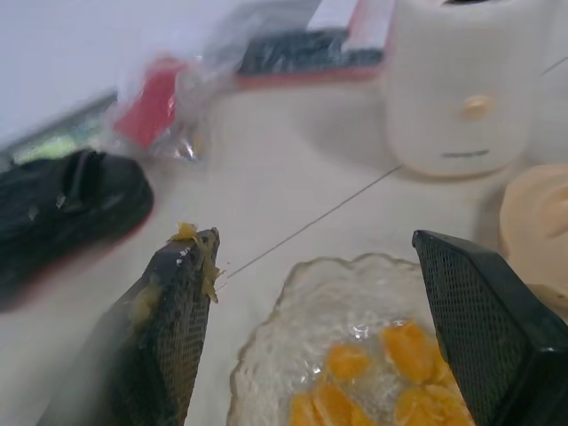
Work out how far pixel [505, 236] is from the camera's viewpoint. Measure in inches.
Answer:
Approximately 10.6 inches.
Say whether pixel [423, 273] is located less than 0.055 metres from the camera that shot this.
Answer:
No.
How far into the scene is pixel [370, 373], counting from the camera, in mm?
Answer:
Approximately 240 millimetres.
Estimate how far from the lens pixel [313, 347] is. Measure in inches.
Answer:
Approximately 9.9 inches.
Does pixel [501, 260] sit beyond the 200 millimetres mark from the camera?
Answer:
No.
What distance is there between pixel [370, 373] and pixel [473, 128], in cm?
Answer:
Approximately 21.7 centimetres.
